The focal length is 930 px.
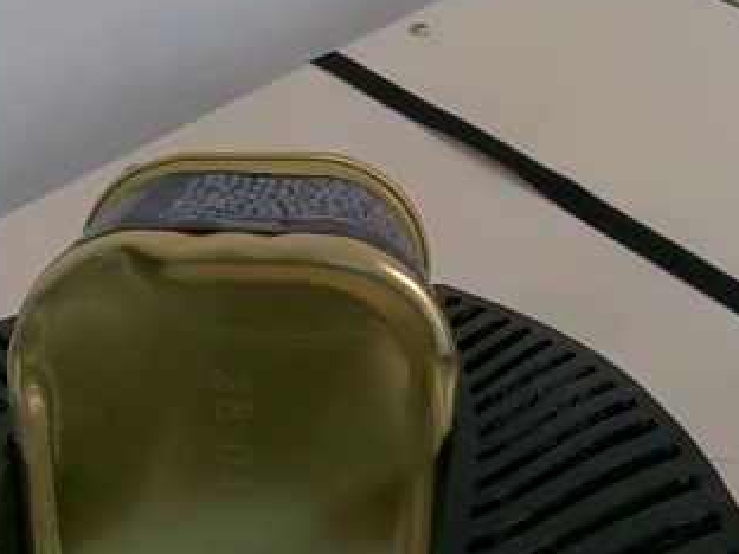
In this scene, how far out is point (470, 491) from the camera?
93 mm

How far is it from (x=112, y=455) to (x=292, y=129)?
1.566 feet

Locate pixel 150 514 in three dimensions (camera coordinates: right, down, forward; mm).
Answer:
(-25, 27, 104)

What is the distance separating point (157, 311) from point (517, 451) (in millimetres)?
41

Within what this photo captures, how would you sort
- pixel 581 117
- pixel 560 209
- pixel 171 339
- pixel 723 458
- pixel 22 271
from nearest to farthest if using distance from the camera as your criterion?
1. pixel 171 339
2. pixel 723 458
3. pixel 22 271
4. pixel 560 209
5. pixel 581 117

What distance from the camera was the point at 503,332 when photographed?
0.118m

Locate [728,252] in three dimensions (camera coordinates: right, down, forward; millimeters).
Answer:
(197, -14, 522)

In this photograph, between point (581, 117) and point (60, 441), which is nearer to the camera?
point (60, 441)

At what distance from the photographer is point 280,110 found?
22.76 inches

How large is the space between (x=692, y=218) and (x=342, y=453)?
47.9 centimetres

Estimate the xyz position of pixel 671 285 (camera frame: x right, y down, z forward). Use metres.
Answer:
(0.159, 0.005, 0.500)

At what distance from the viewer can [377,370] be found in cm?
10.0

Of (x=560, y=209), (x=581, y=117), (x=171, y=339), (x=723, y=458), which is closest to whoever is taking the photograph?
(x=171, y=339)

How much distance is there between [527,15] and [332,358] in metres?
0.628

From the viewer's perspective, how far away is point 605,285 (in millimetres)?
495

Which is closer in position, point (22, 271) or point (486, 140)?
point (22, 271)

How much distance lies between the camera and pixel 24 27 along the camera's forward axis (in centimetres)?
50.8

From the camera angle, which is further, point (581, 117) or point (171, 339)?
point (581, 117)

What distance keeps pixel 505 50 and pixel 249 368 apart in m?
0.582

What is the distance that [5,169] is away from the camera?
545mm

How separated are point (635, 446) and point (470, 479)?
1.8cm

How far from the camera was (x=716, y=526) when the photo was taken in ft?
0.295

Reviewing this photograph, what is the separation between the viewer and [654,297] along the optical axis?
1.617 feet
